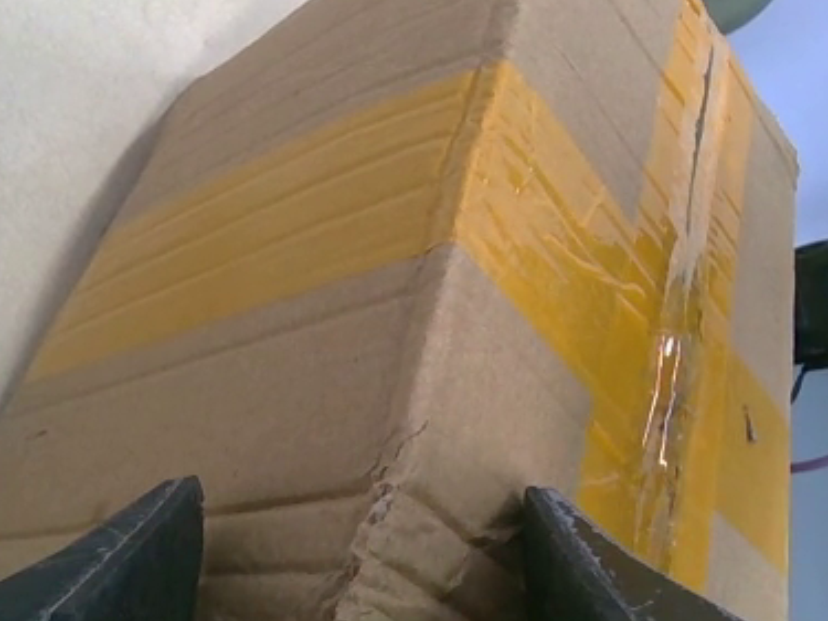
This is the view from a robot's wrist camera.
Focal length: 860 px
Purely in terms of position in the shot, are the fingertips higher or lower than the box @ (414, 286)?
lower

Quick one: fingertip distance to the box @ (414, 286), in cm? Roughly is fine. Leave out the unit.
4

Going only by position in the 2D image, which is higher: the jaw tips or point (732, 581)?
the jaw tips

